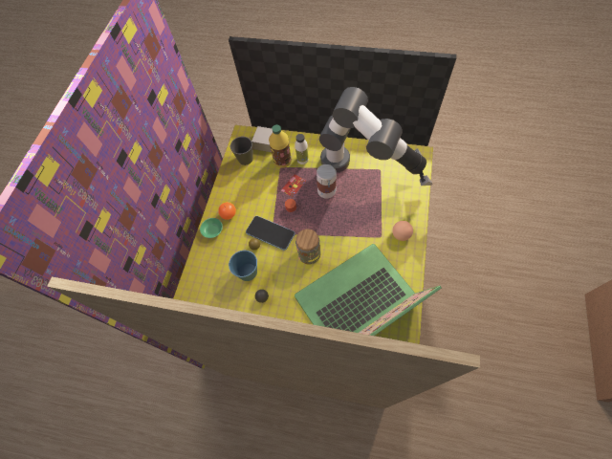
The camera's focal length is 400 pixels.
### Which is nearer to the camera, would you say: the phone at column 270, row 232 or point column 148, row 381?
The phone at column 270, row 232

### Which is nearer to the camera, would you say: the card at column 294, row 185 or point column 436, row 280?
The card at column 294, row 185

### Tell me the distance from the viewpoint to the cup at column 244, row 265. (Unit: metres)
Approximately 1.32 m

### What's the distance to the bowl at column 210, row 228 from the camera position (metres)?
Approximately 1.39 m

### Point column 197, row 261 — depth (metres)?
Approximately 1.34 m

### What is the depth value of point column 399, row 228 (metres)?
Approximately 1.28 m

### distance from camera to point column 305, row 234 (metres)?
Approximately 1.22 m

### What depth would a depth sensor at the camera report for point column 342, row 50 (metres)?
Approximately 1.39 m

